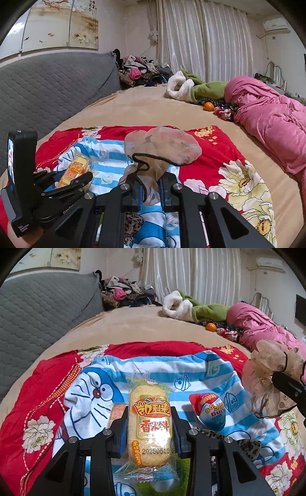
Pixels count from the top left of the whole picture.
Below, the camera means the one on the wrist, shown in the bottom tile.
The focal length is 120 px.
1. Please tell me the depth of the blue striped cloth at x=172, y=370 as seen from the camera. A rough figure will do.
About 9 inches.
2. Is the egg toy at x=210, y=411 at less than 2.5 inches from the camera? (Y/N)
N.
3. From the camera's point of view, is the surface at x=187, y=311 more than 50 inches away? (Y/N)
N.
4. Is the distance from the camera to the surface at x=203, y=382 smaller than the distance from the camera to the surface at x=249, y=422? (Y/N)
N.
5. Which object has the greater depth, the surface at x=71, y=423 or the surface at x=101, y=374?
The surface at x=101, y=374.
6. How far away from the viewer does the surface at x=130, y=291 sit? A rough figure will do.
About 54 inches.
